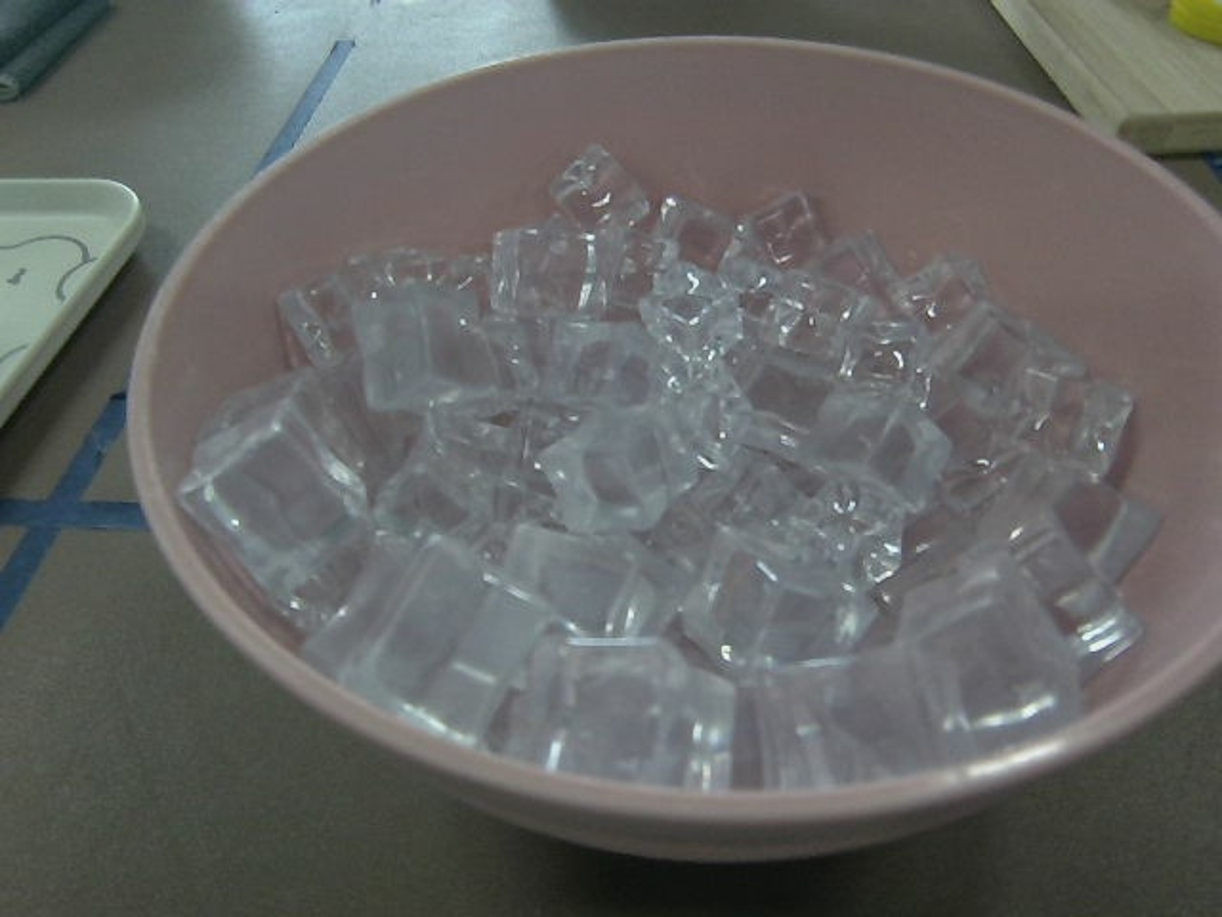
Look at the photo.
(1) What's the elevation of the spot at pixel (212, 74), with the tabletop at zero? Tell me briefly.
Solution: Its height is 0.000 meters.
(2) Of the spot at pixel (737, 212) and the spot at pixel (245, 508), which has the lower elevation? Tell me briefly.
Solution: The spot at pixel (737, 212) is lower.
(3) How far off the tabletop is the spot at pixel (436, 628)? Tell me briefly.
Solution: It's 0.074 meters up.
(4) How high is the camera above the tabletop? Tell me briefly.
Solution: The camera is at 0.192 meters.
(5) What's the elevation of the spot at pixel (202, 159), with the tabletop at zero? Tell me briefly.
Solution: Its height is 0.000 meters.
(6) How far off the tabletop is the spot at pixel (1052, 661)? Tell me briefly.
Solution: It's 0.066 meters up.
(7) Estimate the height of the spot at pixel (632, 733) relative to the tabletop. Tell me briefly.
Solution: It's 0.070 meters up.
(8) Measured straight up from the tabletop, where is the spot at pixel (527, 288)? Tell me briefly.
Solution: Its height is 0.061 meters.
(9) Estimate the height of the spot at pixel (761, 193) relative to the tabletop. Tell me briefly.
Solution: It's 0.061 meters up.
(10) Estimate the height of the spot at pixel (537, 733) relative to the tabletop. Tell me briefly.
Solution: It's 0.070 meters up.
